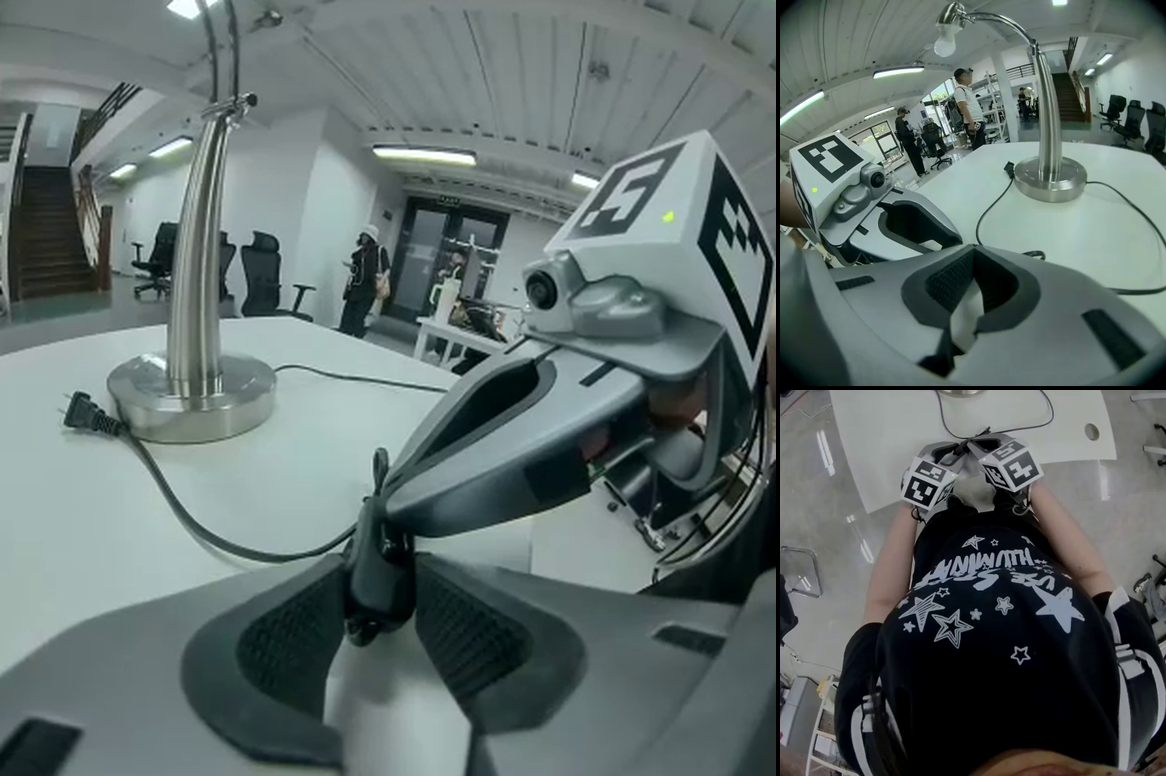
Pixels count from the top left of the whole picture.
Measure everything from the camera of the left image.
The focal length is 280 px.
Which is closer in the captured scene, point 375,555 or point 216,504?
point 375,555

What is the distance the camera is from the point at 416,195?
4.324 metres

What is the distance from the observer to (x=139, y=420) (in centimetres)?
15.5

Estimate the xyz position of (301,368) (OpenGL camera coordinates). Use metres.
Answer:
(-0.117, 0.028, -0.372)

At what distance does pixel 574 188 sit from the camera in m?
2.957

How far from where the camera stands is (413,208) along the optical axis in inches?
173.23

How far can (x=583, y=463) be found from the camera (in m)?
0.077

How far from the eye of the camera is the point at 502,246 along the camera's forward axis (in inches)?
153.63

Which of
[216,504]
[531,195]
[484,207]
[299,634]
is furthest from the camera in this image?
[484,207]

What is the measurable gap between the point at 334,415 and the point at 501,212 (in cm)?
489.0

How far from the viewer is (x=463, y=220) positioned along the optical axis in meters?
4.145

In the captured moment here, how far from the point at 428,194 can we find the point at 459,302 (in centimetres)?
360.7

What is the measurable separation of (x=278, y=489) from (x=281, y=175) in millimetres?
3838

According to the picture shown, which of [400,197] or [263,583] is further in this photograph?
[400,197]

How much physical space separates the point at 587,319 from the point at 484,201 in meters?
4.948

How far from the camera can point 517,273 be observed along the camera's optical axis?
12.675ft

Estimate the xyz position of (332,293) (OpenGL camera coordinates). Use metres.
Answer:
(-0.742, 1.304, -3.767)

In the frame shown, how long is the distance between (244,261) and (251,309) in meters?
0.430

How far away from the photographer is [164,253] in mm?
2927

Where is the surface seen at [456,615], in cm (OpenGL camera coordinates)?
(2.1, -6.7, -6.7)

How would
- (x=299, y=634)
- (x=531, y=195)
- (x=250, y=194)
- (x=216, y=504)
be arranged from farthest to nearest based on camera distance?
1. (x=531, y=195)
2. (x=250, y=194)
3. (x=216, y=504)
4. (x=299, y=634)

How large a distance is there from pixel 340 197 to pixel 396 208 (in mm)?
1511

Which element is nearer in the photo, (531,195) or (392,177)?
(531,195)
